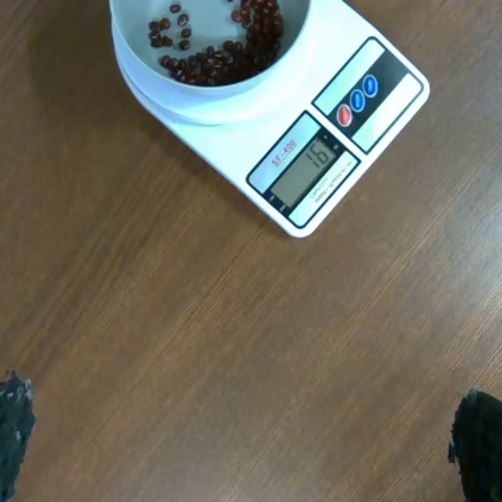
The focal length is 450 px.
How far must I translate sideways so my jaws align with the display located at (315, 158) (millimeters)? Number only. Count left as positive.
-47
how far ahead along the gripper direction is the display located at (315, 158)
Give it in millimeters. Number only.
255
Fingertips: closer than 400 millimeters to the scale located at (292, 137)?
Yes.
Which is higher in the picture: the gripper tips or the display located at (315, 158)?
The display located at (315, 158).
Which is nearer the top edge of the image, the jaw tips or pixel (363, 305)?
Pixel (363, 305).
